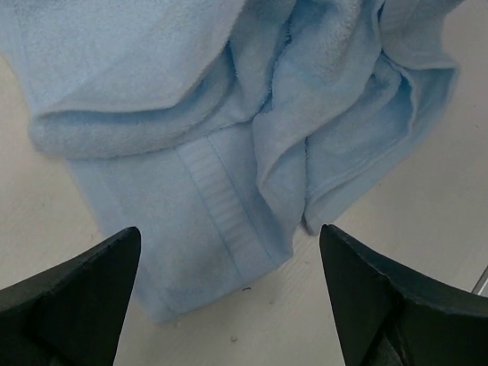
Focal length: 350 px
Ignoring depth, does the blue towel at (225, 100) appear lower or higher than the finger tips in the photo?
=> In the photo, the blue towel at (225, 100) appears higher than the finger tips.
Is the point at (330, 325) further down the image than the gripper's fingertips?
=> Yes.
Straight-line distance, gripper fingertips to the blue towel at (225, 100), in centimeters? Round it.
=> The blue towel at (225, 100) is 10cm away.
